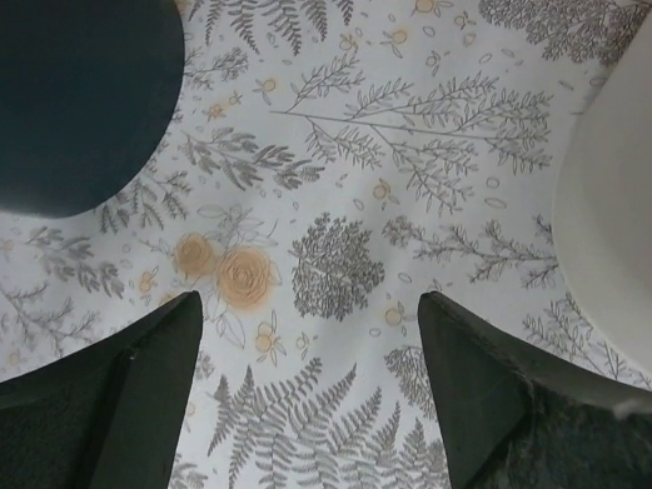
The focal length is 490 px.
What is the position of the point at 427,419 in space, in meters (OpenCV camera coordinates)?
(0.054, 0.093, 0.261)

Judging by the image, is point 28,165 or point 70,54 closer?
point 70,54

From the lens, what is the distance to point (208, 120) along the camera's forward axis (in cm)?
33.5

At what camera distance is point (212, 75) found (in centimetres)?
33.9

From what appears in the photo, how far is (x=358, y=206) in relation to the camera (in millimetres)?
290

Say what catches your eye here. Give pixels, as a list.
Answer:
- white container [646,225]

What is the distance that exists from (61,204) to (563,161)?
1.057ft

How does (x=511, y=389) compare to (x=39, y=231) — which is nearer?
(x=511, y=389)

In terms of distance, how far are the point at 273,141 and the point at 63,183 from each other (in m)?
0.143

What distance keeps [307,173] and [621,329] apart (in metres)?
0.188

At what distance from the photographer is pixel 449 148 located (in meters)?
0.278

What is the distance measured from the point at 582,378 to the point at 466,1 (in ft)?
0.869

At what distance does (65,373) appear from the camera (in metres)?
0.085

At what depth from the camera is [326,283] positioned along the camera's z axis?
0.951ft

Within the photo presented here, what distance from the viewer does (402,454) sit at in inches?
10.33

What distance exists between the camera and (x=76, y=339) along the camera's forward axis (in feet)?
1.130

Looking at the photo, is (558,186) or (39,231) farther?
(39,231)

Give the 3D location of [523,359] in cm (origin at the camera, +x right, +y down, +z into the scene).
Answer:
(3.7, 2.2, 9.3)
